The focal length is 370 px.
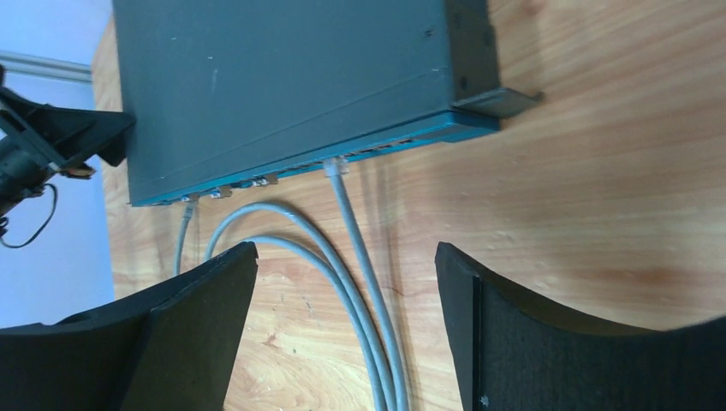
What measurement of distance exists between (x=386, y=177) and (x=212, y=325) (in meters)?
0.129

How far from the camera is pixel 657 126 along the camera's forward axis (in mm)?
124

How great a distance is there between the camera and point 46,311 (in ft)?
2.263

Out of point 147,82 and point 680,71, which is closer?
point 680,71

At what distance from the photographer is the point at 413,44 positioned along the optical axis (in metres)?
0.140

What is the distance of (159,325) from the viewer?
78 mm

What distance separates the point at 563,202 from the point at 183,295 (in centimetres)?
13.8

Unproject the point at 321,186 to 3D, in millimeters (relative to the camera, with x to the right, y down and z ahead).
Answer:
(-26, -12, 251)

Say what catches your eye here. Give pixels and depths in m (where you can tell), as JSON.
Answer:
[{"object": "mounting bracket", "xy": [501, 101], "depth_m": 0.130}, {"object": "cable", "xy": [368, 273]}]

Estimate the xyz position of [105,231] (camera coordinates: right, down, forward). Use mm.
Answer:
(-531, 59, 762)

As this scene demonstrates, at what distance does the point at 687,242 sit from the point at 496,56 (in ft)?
0.322

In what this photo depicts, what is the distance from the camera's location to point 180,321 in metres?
0.087

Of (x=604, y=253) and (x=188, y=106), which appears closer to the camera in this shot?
(x=604, y=253)

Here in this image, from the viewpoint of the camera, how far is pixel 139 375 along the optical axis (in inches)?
2.79

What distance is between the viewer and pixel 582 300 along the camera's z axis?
0.143 m

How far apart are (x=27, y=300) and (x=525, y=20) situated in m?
0.897

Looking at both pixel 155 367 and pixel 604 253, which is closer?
pixel 155 367

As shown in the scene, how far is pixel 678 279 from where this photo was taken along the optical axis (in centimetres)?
12.2
